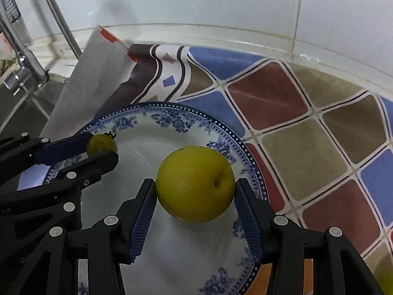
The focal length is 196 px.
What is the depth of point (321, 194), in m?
0.14
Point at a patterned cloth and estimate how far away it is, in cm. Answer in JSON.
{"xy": [335, 140], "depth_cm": 16.0}
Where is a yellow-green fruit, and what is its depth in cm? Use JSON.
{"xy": [195, 185], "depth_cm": 10.1}
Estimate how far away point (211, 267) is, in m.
0.11
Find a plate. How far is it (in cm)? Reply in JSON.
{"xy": [224, 140], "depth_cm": 16.7}
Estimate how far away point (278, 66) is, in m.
0.17
